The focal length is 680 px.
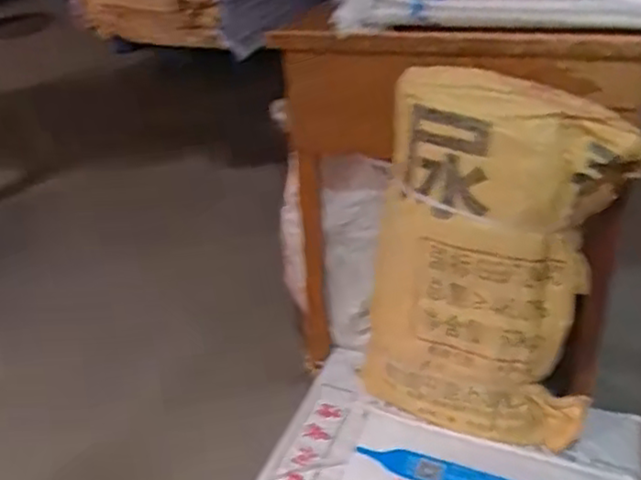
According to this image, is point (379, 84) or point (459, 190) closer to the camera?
point (459, 190)

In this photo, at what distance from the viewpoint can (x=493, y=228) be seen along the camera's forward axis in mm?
973

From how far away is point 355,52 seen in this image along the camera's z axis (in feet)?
3.372

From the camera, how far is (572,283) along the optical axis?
3.333 ft

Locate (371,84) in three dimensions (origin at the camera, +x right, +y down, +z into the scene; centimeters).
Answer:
(8.1, -24.5, 107.8)

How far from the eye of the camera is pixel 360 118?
1162 mm

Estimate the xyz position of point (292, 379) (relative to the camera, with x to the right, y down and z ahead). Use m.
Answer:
(-0.057, 0.290, 1.422)

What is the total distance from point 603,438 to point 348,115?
0.722 meters

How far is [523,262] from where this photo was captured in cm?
99.0

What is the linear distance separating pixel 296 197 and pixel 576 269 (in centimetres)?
54.3

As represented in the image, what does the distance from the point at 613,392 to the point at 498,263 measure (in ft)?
2.120

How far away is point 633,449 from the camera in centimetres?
119.3

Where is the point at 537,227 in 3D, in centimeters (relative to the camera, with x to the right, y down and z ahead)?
(30.6, -1.7, 96.5)

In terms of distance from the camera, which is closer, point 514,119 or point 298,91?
point 514,119

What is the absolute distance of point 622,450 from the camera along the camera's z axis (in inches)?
46.80

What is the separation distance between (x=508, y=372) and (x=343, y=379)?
30.6 cm

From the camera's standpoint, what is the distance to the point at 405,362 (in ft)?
3.761

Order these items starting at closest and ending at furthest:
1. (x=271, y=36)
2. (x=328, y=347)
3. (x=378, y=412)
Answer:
(x=271, y=36) < (x=378, y=412) < (x=328, y=347)

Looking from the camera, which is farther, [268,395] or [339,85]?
[268,395]

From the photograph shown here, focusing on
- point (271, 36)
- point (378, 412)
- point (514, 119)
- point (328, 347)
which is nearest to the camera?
point (514, 119)

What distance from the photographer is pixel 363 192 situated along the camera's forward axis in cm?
122.4

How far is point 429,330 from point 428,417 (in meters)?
0.186

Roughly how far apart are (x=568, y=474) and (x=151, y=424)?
853 millimetres
